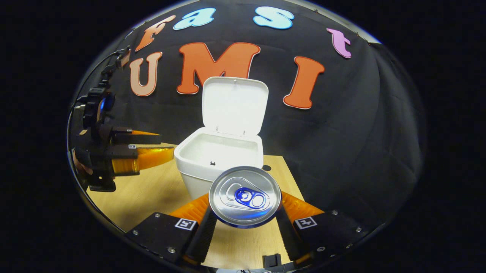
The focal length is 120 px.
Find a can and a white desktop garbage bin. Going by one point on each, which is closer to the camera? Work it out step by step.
Can: pixel (245, 193), depth ~ 10.3 cm
White desktop garbage bin: pixel (221, 147), depth ~ 41.6 cm
Depths: 10.3 < 41.6
Closer: can
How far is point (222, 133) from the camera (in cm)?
39.0
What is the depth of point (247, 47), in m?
0.348
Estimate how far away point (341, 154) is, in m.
0.545
